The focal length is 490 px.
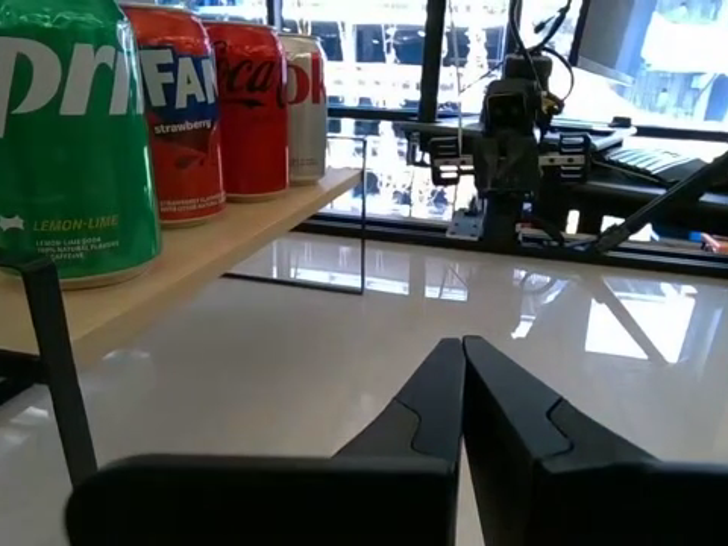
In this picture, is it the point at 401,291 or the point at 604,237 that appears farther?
the point at 604,237

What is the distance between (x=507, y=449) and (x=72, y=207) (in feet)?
0.668

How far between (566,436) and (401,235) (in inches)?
28.38

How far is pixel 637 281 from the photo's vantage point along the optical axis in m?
0.648

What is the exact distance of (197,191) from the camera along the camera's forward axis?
0.307 meters

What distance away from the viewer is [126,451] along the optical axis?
34.3 centimetres

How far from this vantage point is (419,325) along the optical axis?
520 mm

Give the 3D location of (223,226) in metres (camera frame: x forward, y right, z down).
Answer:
(0.325, -0.090, -0.030)

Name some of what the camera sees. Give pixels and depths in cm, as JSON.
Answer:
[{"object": "shelf", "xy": [185, 266], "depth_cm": 26.0}, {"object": "green can", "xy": [41, 129], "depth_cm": 19.6}]

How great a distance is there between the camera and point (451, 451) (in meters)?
0.060

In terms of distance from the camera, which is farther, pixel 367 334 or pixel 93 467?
pixel 367 334

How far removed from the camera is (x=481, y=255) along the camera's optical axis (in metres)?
0.727

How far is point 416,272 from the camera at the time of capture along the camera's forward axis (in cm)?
66.1

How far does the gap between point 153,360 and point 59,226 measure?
0.266m

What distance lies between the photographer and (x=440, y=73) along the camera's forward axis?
46.37 inches

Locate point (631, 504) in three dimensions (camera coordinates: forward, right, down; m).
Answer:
(0.035, 0.020, 0.018)

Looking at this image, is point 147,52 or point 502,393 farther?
point 147,52

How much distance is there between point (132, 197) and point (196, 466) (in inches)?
8.33
